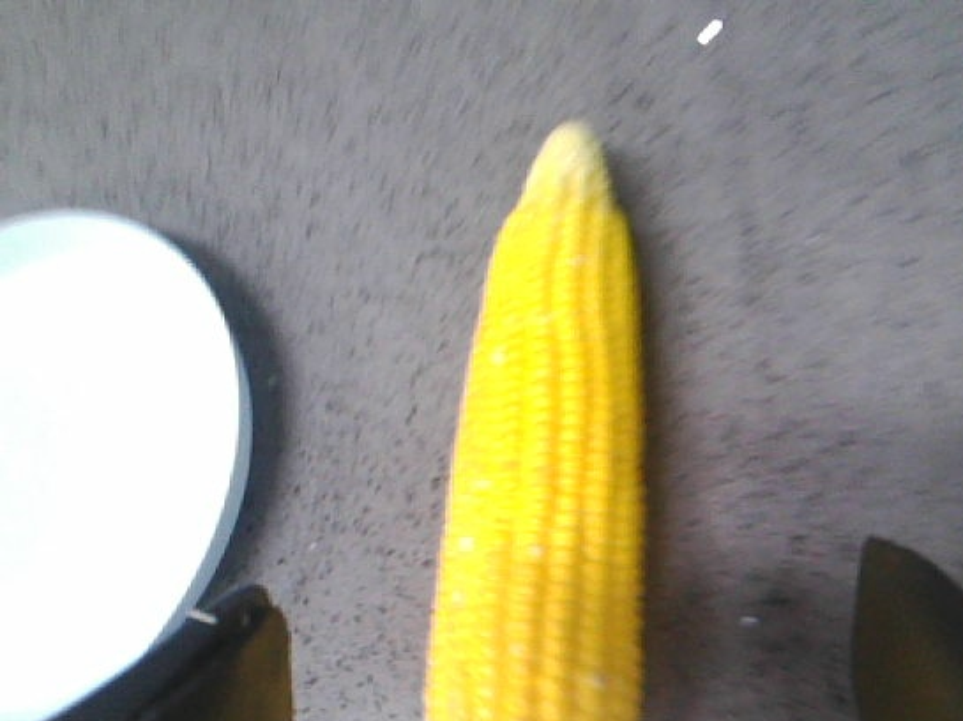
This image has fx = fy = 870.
**Determine the axial distance between the fingertips and the corn located at (545, 479).**
8.7 centimeters

**Can you confirm the jaws are lined up with the corn located at (545, 479) to within 3 centimeters?**
yep

